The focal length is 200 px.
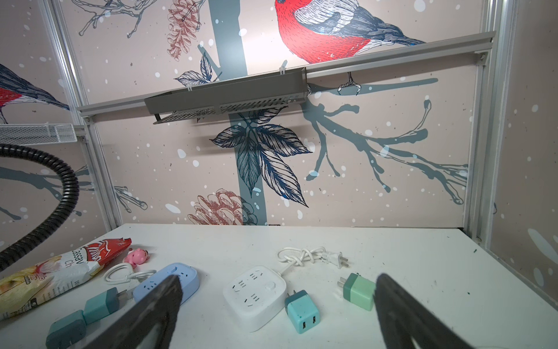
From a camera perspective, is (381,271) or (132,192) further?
(132,192)

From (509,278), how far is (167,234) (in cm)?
83.2

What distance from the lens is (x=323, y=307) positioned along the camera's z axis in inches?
13.09

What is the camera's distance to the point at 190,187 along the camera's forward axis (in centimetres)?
71.0

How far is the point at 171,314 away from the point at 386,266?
439 mm

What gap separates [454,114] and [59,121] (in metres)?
1.182

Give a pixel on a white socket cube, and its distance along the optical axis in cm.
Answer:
(255, 291), 34.1 cm

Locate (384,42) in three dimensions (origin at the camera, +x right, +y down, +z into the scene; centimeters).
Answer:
(26.4, -29.9, 48.8)

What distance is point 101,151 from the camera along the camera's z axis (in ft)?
2.452

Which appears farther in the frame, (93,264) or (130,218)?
(130,218)

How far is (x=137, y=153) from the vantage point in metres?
0.727

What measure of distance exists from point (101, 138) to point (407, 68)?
1.030 m

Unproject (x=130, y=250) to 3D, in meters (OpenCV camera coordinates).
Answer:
(-0.389, 0.196, 0.514)

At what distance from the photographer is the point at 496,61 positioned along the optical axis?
16.35 inches

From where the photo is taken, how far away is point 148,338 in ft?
0.243

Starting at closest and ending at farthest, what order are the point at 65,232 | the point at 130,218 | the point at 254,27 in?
1. the point at 254,27
2. the point at 65,232
3. the point at 130,218

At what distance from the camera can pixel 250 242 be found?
0.547 meters

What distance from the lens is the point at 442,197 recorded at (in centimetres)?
53.0
